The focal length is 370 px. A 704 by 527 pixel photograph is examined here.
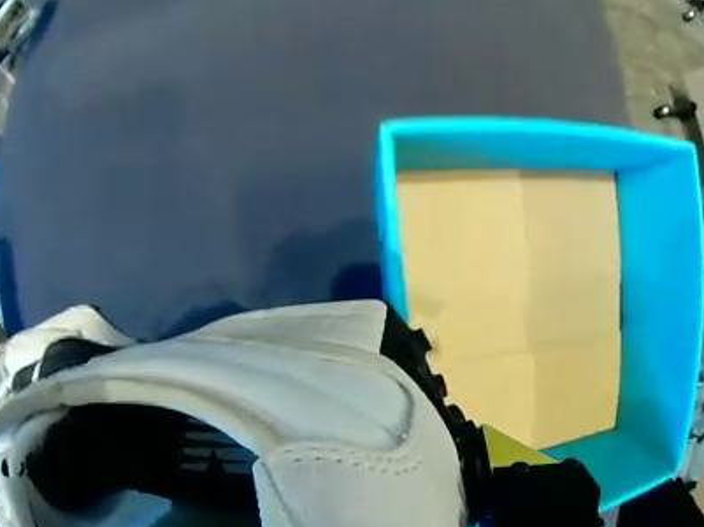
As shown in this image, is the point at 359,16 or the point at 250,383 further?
the point at 359,16

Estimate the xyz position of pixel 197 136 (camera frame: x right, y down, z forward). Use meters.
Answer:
(-0.183, -0.143, 0.380)

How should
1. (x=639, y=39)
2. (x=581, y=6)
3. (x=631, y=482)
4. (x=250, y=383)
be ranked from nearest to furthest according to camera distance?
(x=250, y=383), (x=631, y=482), (x=581, y=6), (x=639, y=39)

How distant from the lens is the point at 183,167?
0.382 meters

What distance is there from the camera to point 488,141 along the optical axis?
0.864 ft

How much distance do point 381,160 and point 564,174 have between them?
0.826 feet

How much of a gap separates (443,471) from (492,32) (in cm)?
46.2

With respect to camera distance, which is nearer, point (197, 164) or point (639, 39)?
point (197, 164)

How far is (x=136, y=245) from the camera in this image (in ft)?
1.273

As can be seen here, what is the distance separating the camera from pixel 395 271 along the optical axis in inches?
9.47

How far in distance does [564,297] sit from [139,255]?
1.637ft

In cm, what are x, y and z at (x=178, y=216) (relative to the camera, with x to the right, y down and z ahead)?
(-20.0, -5.4, 38.5)

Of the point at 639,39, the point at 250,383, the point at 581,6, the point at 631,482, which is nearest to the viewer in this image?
the point at 250,383

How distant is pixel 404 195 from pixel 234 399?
31.8cm

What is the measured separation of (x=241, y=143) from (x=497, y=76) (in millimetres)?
296

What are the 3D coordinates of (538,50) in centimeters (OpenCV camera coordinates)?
(21.0, -27.5, 36.3)

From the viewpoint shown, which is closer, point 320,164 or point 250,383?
point 250,383

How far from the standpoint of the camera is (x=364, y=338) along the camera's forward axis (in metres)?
0.113

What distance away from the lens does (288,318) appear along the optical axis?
12.2cm

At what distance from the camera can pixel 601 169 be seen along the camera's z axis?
356mm

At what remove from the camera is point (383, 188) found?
247mm

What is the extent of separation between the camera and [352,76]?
0.373 m

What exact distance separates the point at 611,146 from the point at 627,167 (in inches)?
4.51
